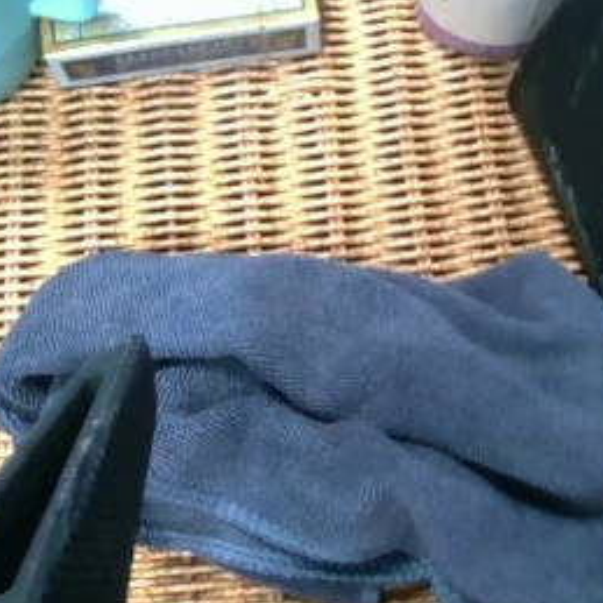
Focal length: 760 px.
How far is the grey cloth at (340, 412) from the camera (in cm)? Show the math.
Physical span ≈ 10.2 cm
Edges: (273, 583), (395, 273)
Apparent span = √((395 - 273)² + (583 - 273)²) = 333 px
Depth = focal length × physical span / apparent span = 760 × 10.2 / 333 = 23.3 cm
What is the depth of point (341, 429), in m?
0.226
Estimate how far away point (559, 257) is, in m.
0.262
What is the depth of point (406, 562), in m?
0.224
